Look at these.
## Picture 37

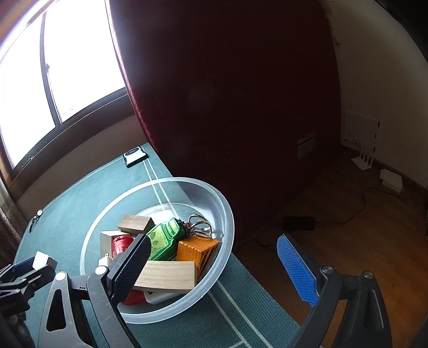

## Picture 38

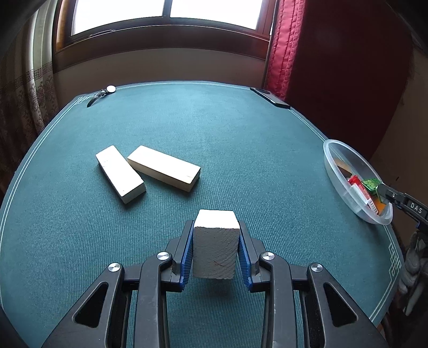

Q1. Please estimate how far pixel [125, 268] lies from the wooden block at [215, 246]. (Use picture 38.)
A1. My estimate is 5.7 cm.

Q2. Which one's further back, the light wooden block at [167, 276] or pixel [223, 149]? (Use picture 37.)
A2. My answer is pixel [223, 149].

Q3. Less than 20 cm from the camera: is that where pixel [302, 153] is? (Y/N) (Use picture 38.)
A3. N.

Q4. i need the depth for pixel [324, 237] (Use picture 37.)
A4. 80.2 cm, roughly.

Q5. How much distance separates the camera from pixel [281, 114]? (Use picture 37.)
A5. 75.8 cm from the camera.

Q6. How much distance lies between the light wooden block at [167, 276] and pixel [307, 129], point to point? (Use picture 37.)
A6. Looks like 111.9 cm.

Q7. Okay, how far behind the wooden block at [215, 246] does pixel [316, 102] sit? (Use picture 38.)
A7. About 46.3 cm.

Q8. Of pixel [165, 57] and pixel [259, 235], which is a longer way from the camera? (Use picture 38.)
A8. It would be pixel [165, 57].

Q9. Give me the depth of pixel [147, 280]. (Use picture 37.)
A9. The camera is 13.0 cm from pixel [147, 280].

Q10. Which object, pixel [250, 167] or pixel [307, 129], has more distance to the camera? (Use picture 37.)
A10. Pixel [307, 129] is further.

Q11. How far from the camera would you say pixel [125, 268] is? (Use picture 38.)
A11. 6.8 cm from the camera.

